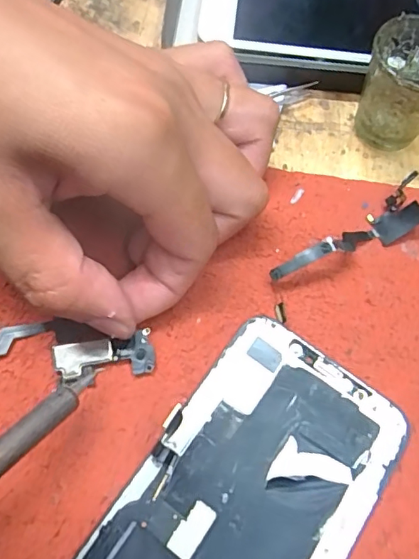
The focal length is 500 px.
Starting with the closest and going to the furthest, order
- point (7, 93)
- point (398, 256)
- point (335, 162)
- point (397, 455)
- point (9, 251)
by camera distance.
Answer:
point (7, 93), point (9, 251), point (397, 455), point (398, 256), point (335, 162)

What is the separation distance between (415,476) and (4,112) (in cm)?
16.9

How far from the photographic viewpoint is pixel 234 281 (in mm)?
195

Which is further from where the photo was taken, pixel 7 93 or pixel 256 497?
pixel 256 497

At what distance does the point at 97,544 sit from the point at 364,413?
0.095 meters

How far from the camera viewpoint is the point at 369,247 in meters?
0.195

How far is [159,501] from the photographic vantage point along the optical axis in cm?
16.9

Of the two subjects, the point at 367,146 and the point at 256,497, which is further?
the point at 367,146

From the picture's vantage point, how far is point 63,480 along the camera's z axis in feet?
0.574

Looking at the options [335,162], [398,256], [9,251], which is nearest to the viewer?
[9,251]

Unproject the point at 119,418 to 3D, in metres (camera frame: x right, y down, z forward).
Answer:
(-0.030, 0.047, 0.180)

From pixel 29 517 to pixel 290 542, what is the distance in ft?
0.271

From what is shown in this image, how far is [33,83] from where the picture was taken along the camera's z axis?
0.421 ft

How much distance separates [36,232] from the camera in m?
0.152

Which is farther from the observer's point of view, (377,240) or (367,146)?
(367,146)

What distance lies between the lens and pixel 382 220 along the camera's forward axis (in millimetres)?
196

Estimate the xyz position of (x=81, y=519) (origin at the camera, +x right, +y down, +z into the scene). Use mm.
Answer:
(-40, 75, 171)

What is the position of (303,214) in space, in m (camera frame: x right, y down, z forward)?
(0.039, -0.027, 0.202)

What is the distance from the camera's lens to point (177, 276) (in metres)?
0.172

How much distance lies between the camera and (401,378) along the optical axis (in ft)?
0.594

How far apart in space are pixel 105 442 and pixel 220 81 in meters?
0.133

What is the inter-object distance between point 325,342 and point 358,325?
1.5cm

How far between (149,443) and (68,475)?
0.090 feet
